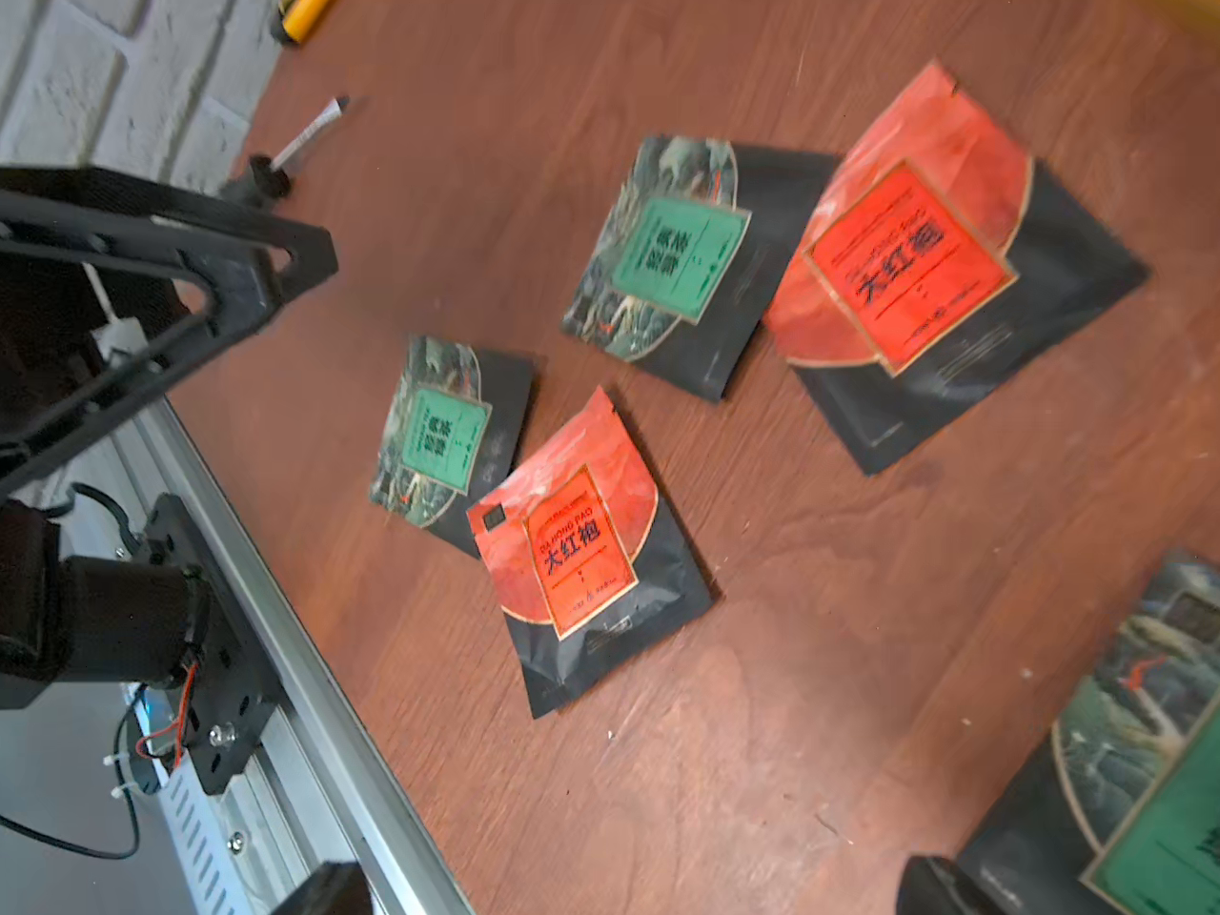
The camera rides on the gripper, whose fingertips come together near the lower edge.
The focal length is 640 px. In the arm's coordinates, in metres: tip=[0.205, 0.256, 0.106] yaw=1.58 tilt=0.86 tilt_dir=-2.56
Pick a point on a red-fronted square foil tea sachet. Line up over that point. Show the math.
Red-fronted square foil tea sachet: pixel (956, 265)
Spot straight below the gripper: (830, 805)
Error right in the image: about 0.045 m
Error up in the image: about 0.138 m
Image right, in the arm's axes = (cos(yaw), sin(yaw)) = (cos(1.58), sin(1.58)) = (-0.009, 1.000)
Image up, in the arm's axes = (-sin(yaw), cos(yaw)) = (-1.000, -0.009)
Move = error right * image right + error up * image up = 0.045 * (-0.009, 1.000) + 0.138 * (-1.000, -0.009) = (-0.138, 0.044) m
Goal = tip + move = (0.205, 0.256) + (-0.138, 0.044) = (0.067, 0.300) m
Distance to move = sqrt((-0.138)^2 + 0.044^2) = 0.145 m
Lined up before the move (within 0.02 m)? 0.145 >= 0.02, so no
